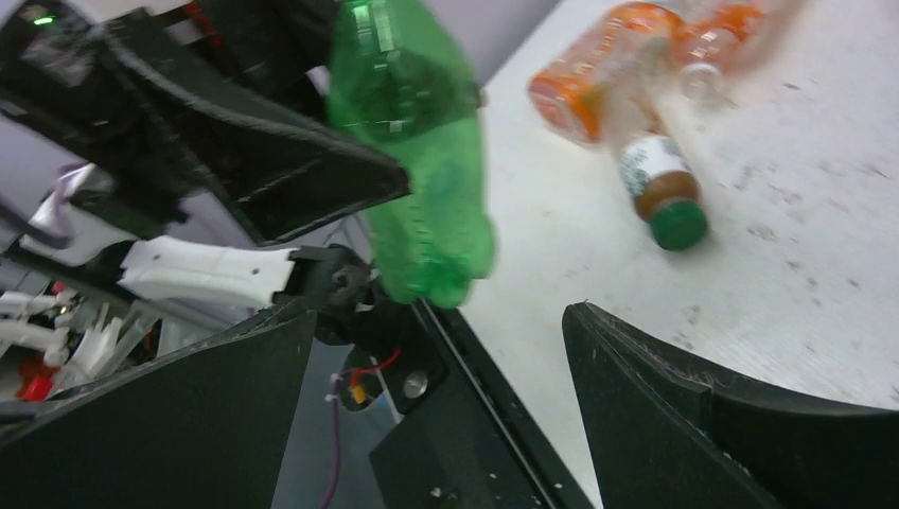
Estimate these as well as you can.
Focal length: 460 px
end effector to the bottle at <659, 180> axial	18.8 cm
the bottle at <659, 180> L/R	Right
